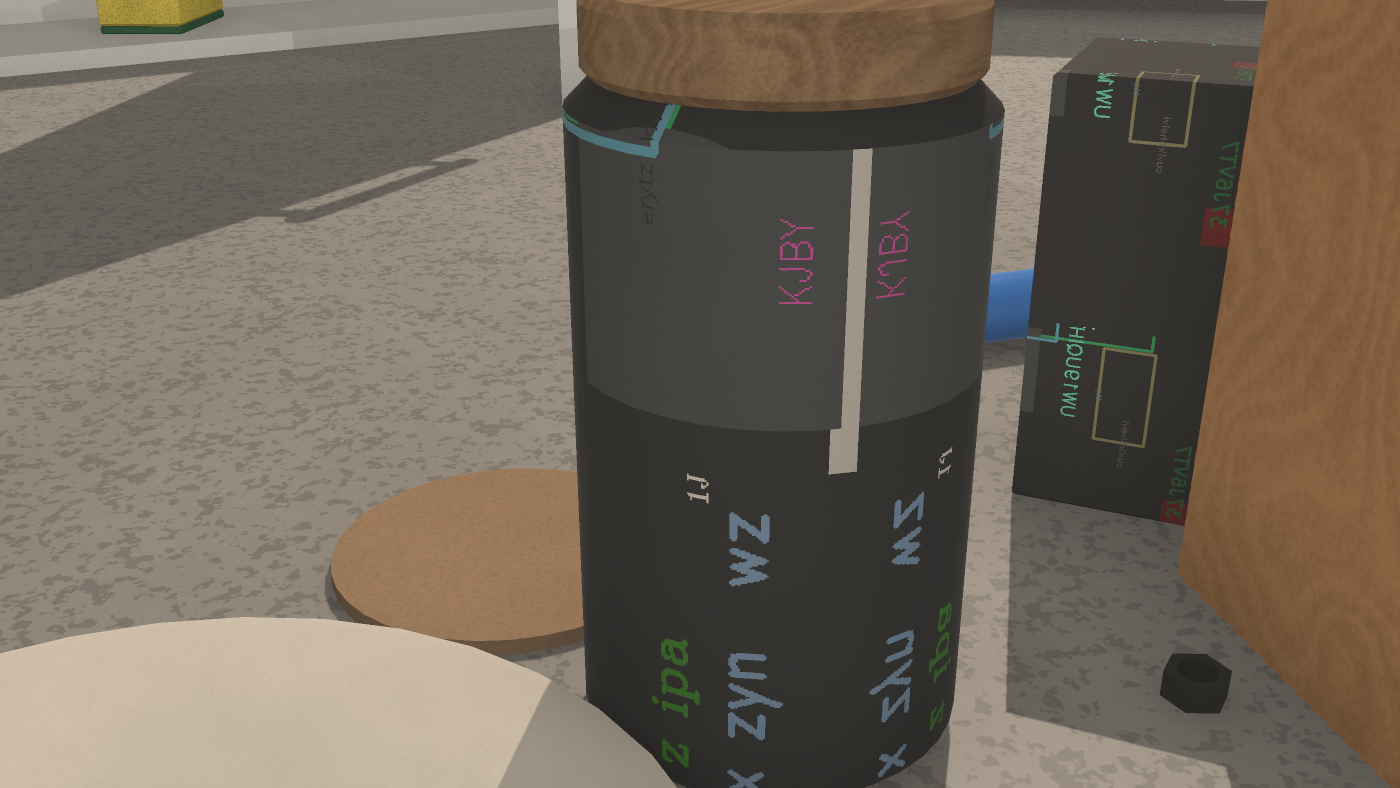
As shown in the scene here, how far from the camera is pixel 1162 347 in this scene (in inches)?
14.01

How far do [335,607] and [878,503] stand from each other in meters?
0.157

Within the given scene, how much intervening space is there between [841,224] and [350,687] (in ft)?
0.476

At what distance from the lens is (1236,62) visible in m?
0.355

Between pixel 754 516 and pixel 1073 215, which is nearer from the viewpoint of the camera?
pixel 754 516

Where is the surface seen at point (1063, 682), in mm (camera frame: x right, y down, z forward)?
(81, 64, 306)

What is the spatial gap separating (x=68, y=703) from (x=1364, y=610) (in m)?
0.264

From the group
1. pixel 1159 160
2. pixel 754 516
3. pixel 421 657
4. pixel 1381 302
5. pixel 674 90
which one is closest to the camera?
pixel 674 90

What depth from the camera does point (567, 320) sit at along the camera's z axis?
521mm

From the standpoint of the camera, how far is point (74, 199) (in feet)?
2.240

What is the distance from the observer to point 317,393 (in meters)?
0.457

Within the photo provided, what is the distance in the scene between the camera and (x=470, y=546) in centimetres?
35.4

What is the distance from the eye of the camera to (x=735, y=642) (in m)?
0.248

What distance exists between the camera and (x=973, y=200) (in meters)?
0.230

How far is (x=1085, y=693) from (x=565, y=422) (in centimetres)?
19.3

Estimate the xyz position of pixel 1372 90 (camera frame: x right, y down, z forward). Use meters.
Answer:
(0.129, -0.058, 0.262)

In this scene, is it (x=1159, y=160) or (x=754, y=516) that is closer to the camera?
(x=754, y=516)
